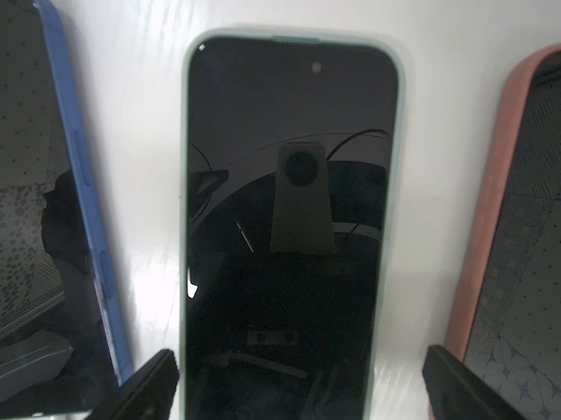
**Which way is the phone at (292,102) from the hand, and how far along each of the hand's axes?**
0.3 cm to the left, 7.7 cm up, 3.7 cm forward.

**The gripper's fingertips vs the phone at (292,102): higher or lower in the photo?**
Lower.

